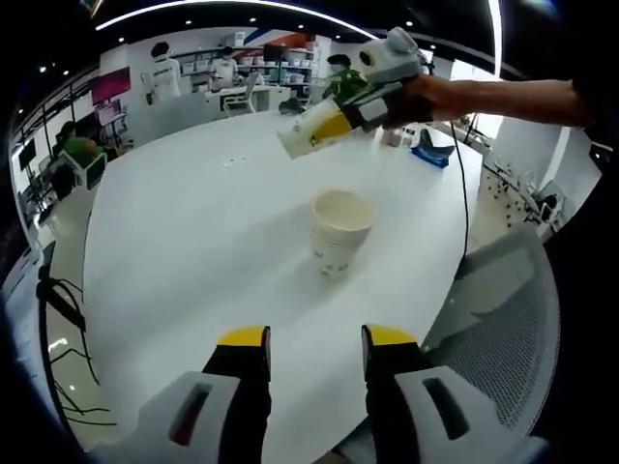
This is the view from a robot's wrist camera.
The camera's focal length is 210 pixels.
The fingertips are 0.13m off the tabletop.
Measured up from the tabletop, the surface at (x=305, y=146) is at 0.16m.
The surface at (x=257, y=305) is 0.00m above the tabletop.
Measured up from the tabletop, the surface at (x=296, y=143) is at 0.16m.
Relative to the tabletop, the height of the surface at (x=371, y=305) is 0.00m.
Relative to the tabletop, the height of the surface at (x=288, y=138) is 0.16m.
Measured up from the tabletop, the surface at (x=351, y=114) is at 0.21m.
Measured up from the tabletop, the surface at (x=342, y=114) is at 0.21m.
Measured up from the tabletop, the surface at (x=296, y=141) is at 0.16m.
